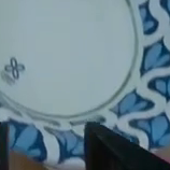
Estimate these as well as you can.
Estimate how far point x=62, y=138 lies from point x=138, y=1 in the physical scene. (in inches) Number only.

5.2

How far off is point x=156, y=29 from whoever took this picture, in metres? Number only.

0.254

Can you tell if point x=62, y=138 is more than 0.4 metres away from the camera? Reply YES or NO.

NO

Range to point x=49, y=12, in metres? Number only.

0.235

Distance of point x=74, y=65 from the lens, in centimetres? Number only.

23.6

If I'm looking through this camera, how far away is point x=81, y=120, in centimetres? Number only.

21.9

